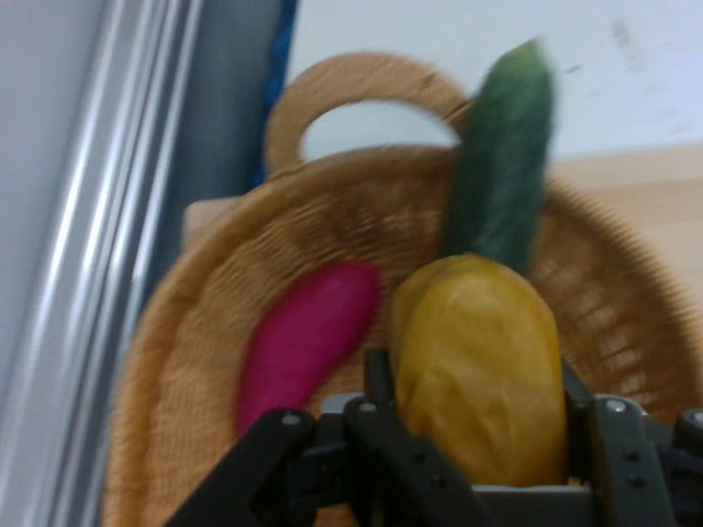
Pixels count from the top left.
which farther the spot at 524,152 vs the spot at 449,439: The spot at 524,152.
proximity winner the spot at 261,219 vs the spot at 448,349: The spot at 448,349.
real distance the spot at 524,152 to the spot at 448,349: 4 inches.
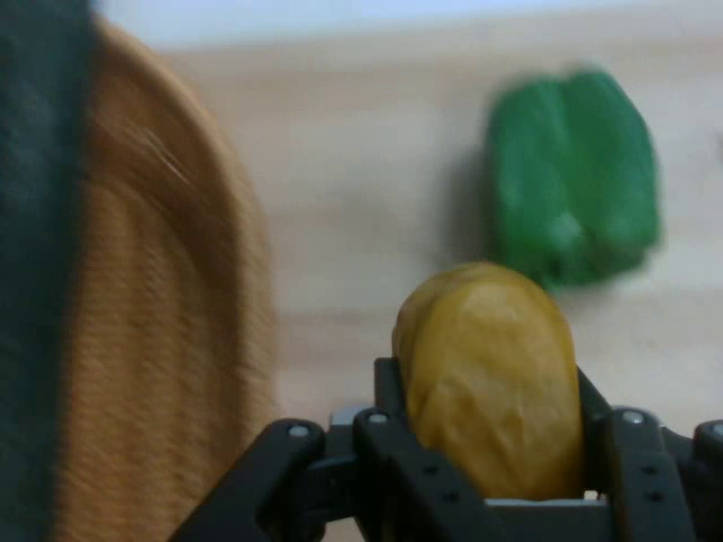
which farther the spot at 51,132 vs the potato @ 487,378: The spot at 51,132.
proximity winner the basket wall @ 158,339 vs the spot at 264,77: The basket wall @ 158,339.
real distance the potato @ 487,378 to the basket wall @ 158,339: 8 inches.
